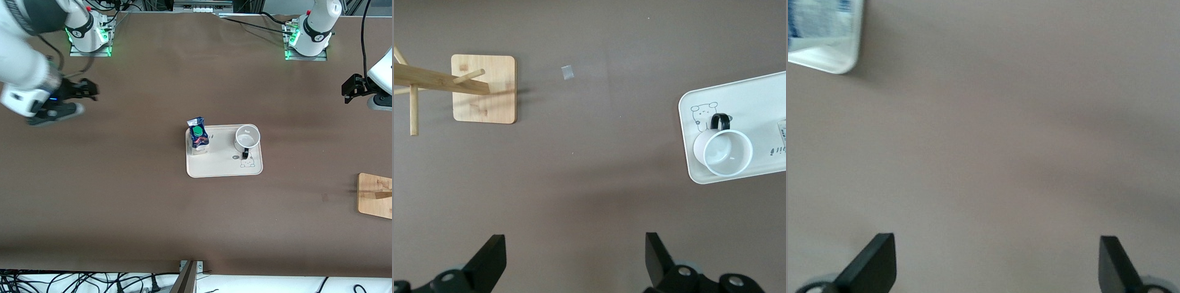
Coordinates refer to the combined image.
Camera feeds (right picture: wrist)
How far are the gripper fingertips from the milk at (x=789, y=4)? roughly 35.6 cm
